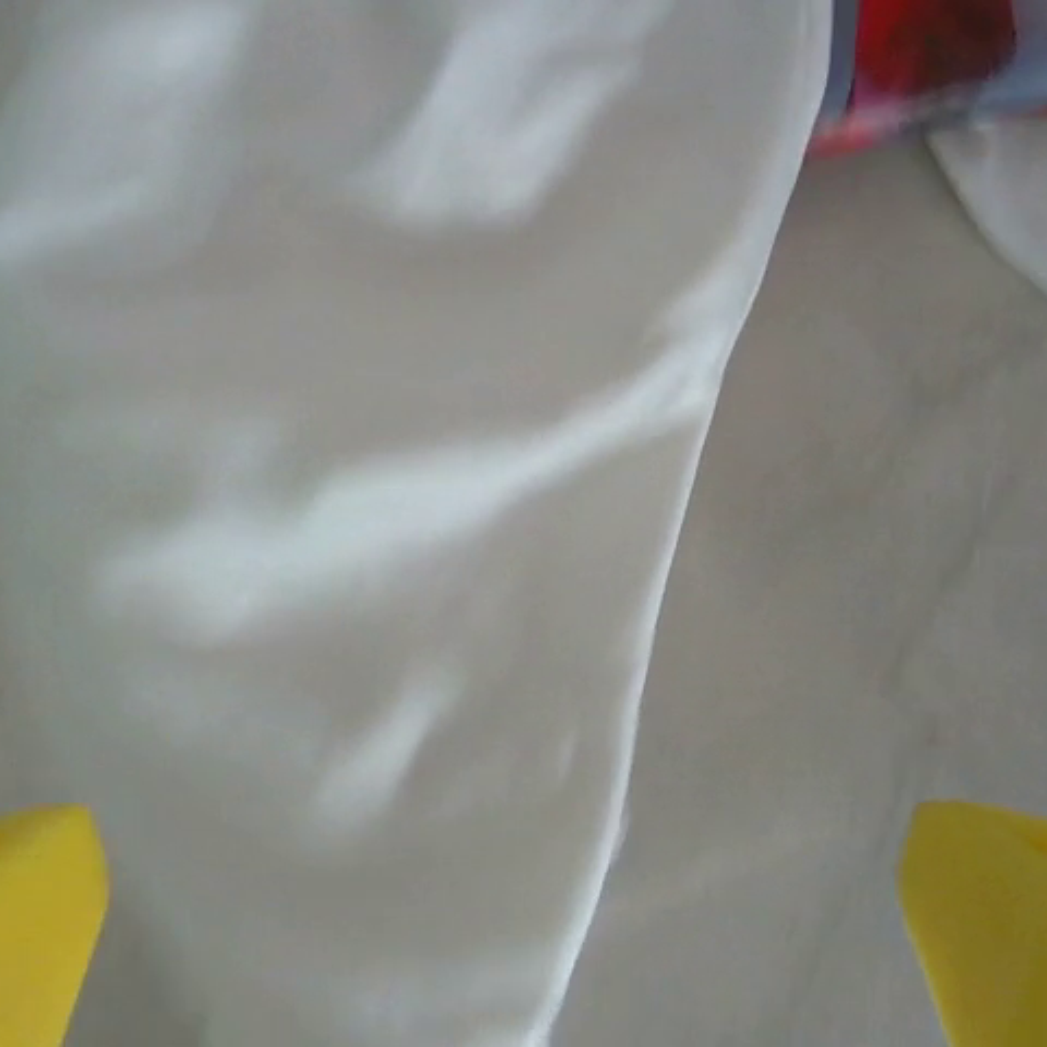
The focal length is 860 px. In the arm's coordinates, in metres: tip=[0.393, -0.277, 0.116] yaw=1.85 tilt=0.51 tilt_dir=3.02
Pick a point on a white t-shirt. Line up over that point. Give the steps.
White t-shirt: pixel (376, 546)
Where the gripper would land: (403, 695)
Gap right in the picture ≈ -0.006 m
Gap up in the picture ≈ 0.033 m
Picture right, in the arm's axes = (cos(yaw), sin(yaw)) = (cos(1.85), sin(1.85)) = (-0.276, 0.961)
Picture up, in the arm's axes = (-sin(yaw), cos(yaw)) = (-0.961, -0.276)
Move = gap right * picture right + gap up * picture up = -0.006 * (-0.276, 0.961) + 0.033 * (-0.961, -0.276) = (-0.030, -0.015) m
Target = tip + move = (0.393, -0.277) + (-0.030, -0.015) = (0.363, -0.292) m
Distance to move = sqrt((-0.030)^2 + (-0.015)^2) = 0.034 m
Lined up already (within 0.02 m)? 0.034 >= 0.02, so no
